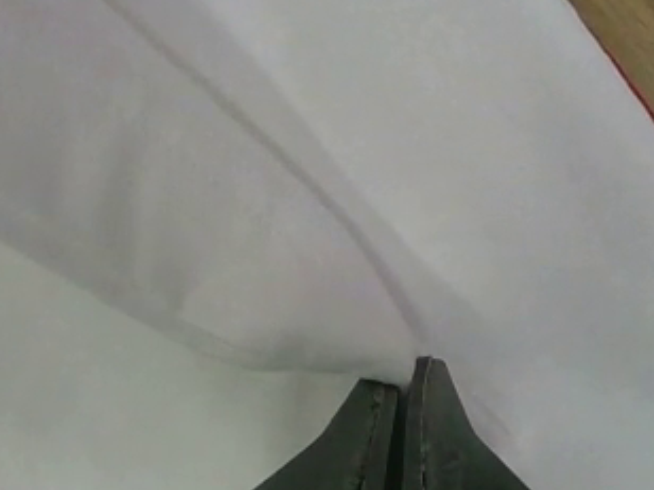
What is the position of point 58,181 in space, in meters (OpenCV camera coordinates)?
(-0.045, -0.011, 0.150)

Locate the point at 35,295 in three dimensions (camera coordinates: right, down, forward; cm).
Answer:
(-5.3, 0.9, 16.1)

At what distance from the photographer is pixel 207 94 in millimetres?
147

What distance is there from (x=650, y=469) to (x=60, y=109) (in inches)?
5.02

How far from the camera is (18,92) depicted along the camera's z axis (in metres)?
0.147

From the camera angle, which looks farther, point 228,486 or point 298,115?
point 228,486

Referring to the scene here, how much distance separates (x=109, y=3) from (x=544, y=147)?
0.253ft

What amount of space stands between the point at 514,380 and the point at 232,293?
55 mm

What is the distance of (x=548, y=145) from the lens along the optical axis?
0.143 meters

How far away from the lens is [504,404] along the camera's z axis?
0.158 metres

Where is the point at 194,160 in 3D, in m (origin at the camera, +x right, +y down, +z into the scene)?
(-0.022, -0.014, 0.148)

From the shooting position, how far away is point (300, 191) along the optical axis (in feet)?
0.492

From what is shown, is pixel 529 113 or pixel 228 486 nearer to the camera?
pixel 529 113

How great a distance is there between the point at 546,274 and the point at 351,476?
0.238ft

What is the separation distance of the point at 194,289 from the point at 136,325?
0.051 ft

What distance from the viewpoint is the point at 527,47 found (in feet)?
0.456

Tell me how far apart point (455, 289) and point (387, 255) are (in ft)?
0.047

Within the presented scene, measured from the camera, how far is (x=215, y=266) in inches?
5.93

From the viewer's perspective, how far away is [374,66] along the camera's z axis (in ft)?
0.472

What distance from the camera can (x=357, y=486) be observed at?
0.294 feet

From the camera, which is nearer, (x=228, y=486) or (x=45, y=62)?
(x=45, y=62)
